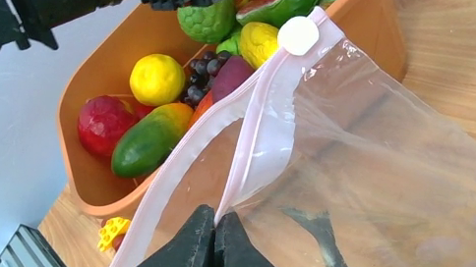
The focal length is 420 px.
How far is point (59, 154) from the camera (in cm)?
80.4
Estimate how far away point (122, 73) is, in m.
0.574
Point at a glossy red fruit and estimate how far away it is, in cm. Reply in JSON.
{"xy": [106, 116], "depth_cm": 50.4}
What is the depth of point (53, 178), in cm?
81.1
